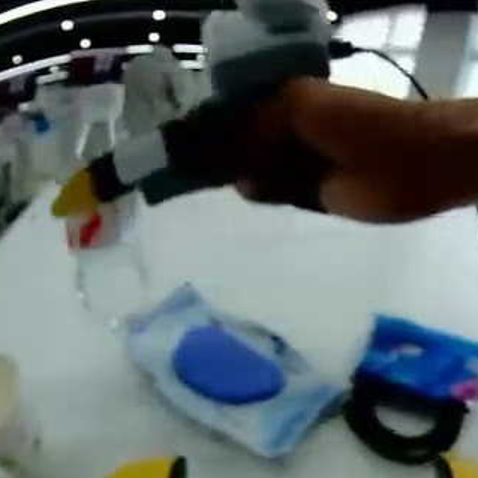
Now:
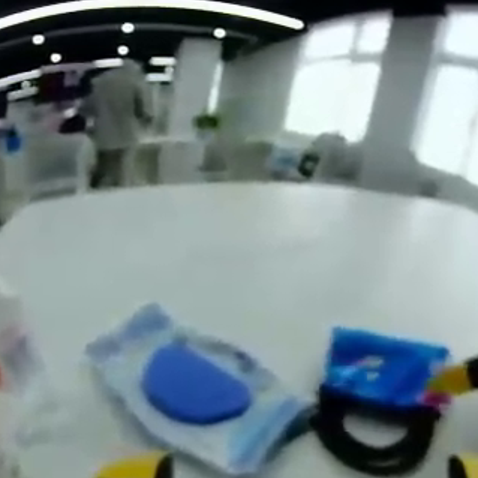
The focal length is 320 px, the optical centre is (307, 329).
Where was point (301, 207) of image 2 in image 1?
hidden
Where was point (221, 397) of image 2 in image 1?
[253, 378]
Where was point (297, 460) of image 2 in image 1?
[328, 445]
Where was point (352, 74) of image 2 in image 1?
[386, 68]
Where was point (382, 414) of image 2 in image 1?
[413, 405]
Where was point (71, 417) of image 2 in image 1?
[98, 391]
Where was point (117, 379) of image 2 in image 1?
[147, 356]
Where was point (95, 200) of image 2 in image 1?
hidden
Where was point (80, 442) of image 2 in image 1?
[106, 417]
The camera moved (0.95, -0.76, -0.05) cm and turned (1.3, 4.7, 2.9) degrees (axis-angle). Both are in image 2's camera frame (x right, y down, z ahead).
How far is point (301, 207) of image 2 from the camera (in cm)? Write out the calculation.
Match in image 1: hidden, so can't triangulate
Depth ≈ 86.7 cm
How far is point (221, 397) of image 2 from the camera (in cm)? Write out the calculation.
Match in image 1: (253, 378)
Lens distortion: small
Corrected for the turn = (253, 378) rotated by (-1.3, -4.7, -2.9) degrees = (228, 390)
Shift in x = 228 − 221 = 7 px, too small to triangulate
Depth ≈ 25.8 cm
